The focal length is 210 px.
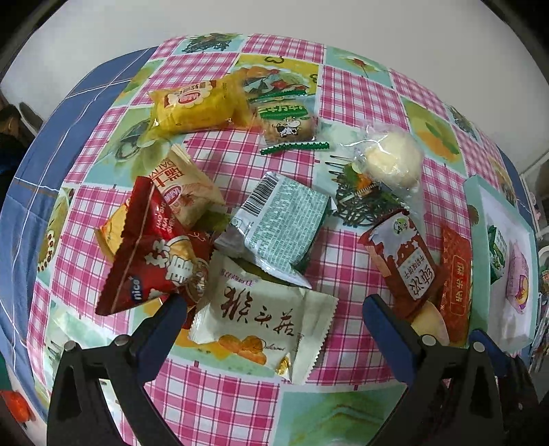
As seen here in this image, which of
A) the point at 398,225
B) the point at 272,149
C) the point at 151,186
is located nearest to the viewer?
the point at 151,186

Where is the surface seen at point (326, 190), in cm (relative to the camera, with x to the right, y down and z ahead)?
(4.5, -3.8, 17.5)

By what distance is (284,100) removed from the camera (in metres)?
0.175

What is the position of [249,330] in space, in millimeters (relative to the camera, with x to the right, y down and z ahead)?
(-14, 57, 118)

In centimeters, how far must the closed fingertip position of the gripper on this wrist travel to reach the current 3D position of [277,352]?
4.0

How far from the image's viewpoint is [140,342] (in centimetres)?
6.1

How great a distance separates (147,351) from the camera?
61 mm

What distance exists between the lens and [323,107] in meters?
0.204

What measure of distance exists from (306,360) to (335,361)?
33 mm

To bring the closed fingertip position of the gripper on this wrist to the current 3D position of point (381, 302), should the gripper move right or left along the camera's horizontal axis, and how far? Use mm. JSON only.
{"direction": "right", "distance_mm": 56}

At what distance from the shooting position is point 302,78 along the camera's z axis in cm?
21.6

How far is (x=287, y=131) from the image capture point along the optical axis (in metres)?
0.167

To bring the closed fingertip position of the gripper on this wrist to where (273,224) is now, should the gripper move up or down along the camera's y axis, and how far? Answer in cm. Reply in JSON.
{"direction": "up", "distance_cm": 4.1}

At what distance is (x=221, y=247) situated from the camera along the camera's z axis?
135mm

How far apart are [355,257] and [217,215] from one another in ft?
0.376

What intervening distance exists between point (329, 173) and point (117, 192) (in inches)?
7.95

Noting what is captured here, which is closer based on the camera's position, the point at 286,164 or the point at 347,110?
the point at 286,164

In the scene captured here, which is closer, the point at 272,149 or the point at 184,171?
the point at 184,171

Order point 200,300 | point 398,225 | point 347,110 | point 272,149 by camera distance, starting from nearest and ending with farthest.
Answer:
point 200,300 < point 398,225 < point 272,149 < point 347,110

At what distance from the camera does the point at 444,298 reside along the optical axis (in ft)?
0.463

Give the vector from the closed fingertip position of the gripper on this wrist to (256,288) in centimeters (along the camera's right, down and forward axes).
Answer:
(-1.0, -0.2, -0.4)

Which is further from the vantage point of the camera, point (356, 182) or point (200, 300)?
point (356, 182)

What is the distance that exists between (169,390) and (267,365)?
0.083 metres

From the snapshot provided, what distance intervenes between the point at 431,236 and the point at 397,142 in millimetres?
101

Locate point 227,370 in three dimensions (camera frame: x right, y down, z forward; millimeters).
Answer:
(-32, 95, 124)

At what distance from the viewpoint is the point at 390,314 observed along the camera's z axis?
0.272 ft
